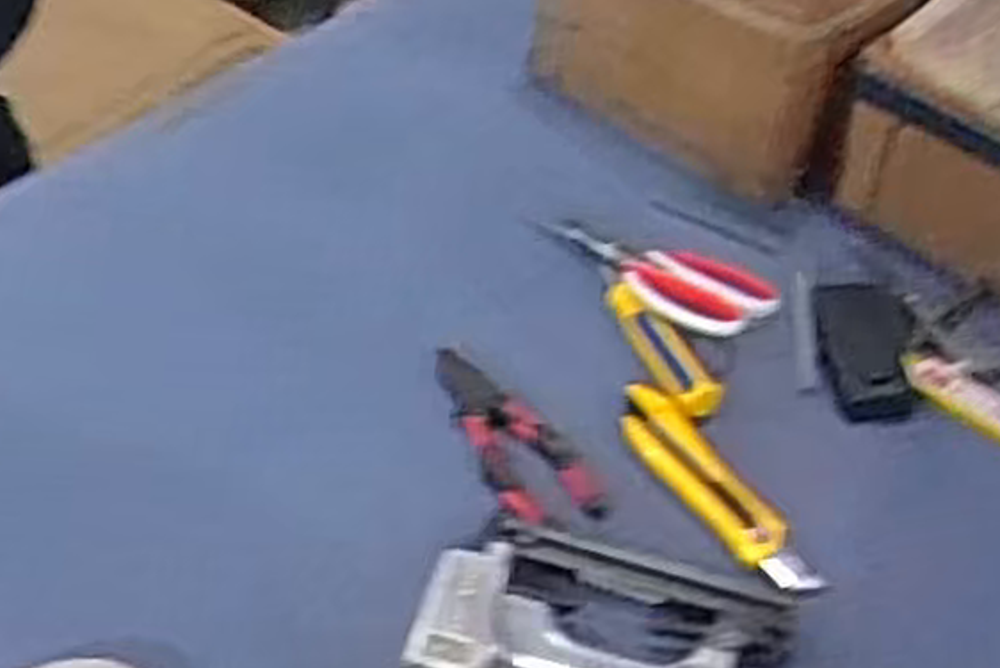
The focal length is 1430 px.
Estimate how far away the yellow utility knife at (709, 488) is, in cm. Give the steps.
Edge pixels: (627, 386), (812, 594)
True size across the view ~ 16.6 cm
Size in pixels = sqrt((812 - 627)**2 + (594 - 386)**2) = 278 px
Depth = focal length * true size / size in pixels = 1430 * 16.6 / 278 = 85.4 cm
